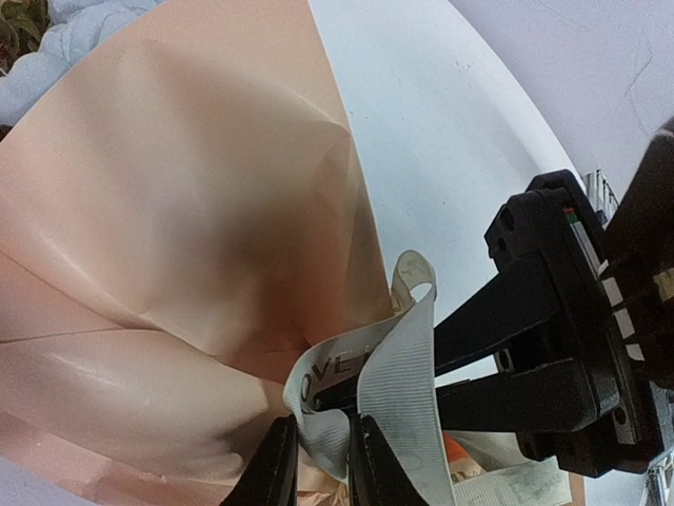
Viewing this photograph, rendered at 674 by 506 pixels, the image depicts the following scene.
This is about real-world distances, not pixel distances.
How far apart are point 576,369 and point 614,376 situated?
1.5 centimetres

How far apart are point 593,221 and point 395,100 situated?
0.23 meters

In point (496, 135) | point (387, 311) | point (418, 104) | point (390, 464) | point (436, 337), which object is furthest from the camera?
point (496, 135)

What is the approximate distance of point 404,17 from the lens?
0.35 meters

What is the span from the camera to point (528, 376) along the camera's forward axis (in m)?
0.08

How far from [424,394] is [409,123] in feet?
0.82

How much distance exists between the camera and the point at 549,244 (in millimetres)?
91

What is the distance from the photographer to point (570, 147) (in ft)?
1.64

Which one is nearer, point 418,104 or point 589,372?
point 589,372

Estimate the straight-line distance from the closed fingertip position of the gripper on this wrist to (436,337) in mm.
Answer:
40

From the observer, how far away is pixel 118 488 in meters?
0.09

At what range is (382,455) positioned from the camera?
0.227ft

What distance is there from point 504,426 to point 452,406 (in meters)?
0.02

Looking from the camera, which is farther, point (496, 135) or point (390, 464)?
point (496, 135)

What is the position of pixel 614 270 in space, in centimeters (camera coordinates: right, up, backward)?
(8.4, -0.7, -8.2)

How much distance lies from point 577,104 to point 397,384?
592 mm

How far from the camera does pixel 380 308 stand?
126mm

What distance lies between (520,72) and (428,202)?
39.6 centimetres

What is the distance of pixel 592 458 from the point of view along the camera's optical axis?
0.248 feet

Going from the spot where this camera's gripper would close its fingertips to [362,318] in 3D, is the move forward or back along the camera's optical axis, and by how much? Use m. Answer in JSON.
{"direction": "forward", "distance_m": 0.030}

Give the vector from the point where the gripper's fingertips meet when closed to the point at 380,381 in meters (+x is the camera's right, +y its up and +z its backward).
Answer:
(0.013, 0.018, 0.007)

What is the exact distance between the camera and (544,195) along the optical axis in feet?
0.32

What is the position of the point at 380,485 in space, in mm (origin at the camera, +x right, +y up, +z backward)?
(10, -47, -59)

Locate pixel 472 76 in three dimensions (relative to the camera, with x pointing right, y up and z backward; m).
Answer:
(0.176, 0.207, -0.379)

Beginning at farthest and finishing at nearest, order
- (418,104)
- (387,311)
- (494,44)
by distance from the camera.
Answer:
(494,44) → (418,104) → (387,311)

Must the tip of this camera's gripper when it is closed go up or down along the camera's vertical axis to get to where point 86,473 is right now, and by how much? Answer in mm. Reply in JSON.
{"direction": "down", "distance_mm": 28}

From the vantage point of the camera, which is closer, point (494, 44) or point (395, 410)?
point (395, 410)
